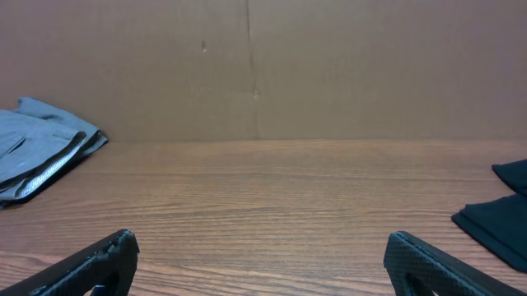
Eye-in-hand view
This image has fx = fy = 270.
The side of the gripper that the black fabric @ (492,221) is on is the right.
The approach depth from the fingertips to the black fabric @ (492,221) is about 0.198 metres.
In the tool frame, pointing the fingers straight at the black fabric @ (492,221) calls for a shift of 0.294 metres to the right and 0.156 metres down.
